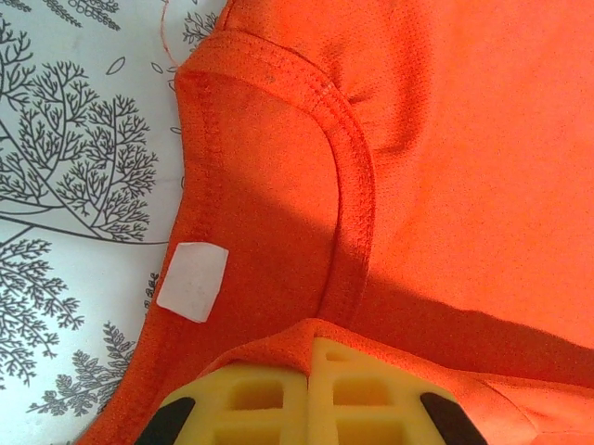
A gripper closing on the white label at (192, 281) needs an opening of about 1.9 centimeters.
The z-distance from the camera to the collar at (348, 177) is 14.4 centimeters.
